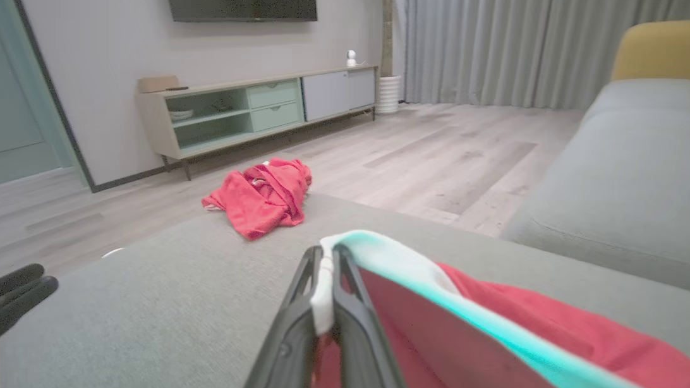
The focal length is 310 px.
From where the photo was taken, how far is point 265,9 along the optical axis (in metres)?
2.32

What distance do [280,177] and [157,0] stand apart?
6.724 ft

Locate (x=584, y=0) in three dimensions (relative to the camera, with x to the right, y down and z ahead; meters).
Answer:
(1.978, -1.597, 2.790)

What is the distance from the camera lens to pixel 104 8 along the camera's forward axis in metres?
1.69

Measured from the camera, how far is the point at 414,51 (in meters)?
3.84

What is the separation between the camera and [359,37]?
3.23 metres

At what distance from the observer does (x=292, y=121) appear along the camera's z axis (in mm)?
2382

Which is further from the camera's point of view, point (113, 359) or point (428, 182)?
point (428, 182)

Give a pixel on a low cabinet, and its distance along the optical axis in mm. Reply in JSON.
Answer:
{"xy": [260, 108], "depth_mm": 2144}

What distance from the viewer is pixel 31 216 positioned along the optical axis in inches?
60.46

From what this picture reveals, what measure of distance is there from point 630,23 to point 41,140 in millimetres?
4752

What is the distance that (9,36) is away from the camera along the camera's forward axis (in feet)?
6.67

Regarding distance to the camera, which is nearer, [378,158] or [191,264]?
[191,264]

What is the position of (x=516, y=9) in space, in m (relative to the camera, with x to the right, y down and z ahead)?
(1.572, -1.686, 3.115)

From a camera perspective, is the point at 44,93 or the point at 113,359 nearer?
the point at 113,359

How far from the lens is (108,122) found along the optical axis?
5.893 ft

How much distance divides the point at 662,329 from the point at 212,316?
1.244 feet

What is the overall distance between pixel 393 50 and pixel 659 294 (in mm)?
3587
